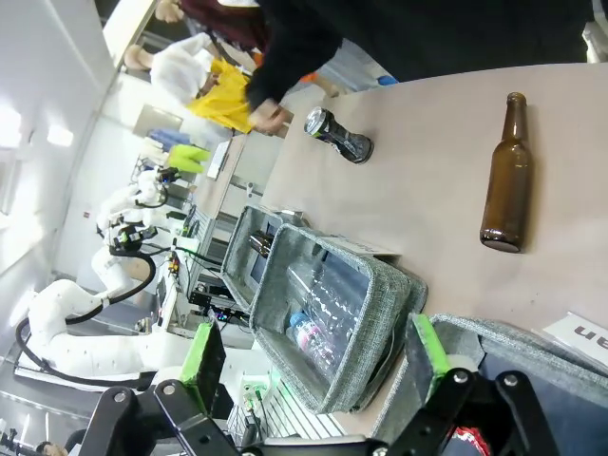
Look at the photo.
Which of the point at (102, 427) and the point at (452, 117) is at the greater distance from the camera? the point at (452, 117)
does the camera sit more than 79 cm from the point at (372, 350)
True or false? false
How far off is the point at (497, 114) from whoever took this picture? roughly 40.8 cm
